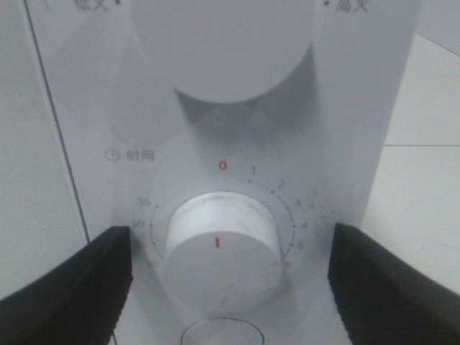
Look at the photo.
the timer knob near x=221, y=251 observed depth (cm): 10.8
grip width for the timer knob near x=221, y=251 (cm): 3.7
